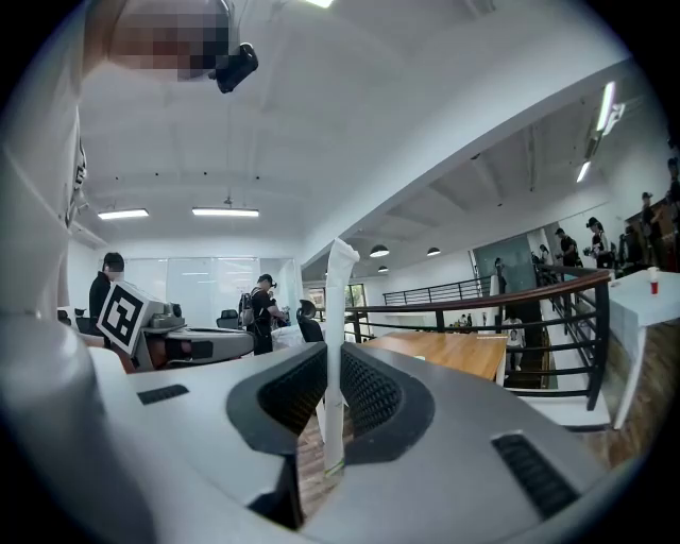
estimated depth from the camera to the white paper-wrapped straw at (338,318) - 0.1 m
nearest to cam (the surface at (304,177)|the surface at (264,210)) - the surface at (304,177)
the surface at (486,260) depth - 5.2 m
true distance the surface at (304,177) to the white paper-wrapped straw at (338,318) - 3.8 m
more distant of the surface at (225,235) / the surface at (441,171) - the surface at (225,235)
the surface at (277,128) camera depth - 2.0 m
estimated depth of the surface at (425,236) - 6.7 m
